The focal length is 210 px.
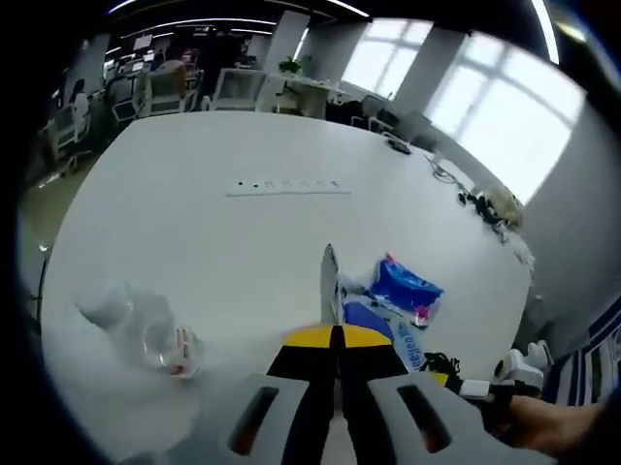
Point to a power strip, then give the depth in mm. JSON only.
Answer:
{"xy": [289, 186], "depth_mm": 434}

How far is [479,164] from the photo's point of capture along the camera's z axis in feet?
5.66

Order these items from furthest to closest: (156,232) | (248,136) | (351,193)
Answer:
(248,136), (351,193), (156,232)

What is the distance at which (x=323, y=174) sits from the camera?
1.695 ft

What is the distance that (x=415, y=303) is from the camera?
307 millimetres

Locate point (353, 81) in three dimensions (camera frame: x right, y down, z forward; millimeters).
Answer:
(442, -3072, 3143)

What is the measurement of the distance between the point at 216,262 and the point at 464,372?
45.8 cm

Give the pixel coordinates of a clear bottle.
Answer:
[146,334]

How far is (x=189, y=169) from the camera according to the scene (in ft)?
1.19

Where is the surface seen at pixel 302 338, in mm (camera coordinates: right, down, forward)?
(-14, 49, 92)

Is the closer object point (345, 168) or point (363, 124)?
point (345, 168)

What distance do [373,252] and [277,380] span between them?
33.9 centimetres

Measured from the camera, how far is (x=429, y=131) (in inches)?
84.89

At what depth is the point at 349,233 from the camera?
0.40m

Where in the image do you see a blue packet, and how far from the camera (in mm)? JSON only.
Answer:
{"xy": [403, 289], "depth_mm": 305}

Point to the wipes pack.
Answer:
(328, 281)

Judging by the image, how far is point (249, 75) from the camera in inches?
46.66

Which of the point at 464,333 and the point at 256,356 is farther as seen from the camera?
the point at 464,333

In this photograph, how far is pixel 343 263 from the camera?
0.34 m

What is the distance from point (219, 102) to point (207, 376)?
1.86 metres

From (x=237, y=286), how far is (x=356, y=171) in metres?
0.48
